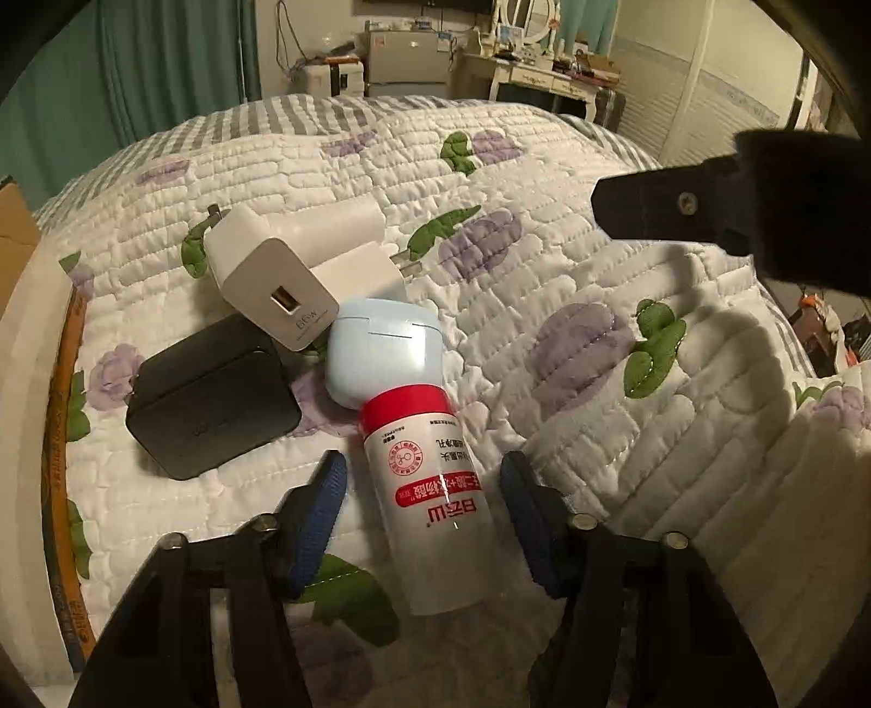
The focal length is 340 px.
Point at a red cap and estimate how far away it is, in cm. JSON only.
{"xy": [415, 399], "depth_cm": 11.4}
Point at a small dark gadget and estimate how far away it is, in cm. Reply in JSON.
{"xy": [213, 396], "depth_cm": 10.0}
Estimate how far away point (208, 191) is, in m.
0.159
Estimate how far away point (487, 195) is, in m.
0.183
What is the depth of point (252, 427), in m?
0.115
